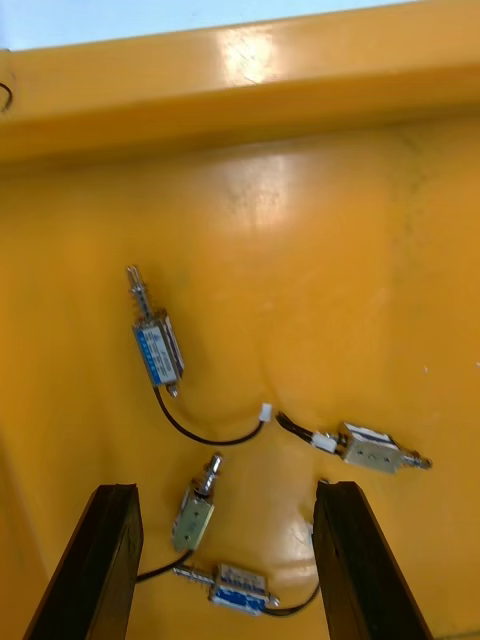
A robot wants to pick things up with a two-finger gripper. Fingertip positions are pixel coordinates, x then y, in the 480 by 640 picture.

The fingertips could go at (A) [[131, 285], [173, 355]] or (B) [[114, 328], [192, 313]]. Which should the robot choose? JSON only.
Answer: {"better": "B", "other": "too_narrow"}

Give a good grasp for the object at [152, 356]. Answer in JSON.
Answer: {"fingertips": [[113, 332], [192, 309]]}

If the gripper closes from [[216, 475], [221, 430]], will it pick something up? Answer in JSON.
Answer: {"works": false, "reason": "finger_hits_object"}

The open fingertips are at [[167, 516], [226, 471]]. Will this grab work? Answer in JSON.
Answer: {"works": false, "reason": "slips"}

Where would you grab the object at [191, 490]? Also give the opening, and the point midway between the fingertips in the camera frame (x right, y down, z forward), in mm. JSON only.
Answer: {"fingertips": [[164, 485], [232, 503]], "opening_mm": 37, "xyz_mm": [-16, 95, 202]}

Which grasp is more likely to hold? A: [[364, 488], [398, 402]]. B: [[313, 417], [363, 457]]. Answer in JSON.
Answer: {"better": "A", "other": "finger_hits_object"}

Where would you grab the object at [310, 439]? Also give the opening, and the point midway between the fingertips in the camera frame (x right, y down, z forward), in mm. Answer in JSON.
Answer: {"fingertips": [[327, 468], [351, 405]], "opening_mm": 37, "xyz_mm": [55, 65, 198]}

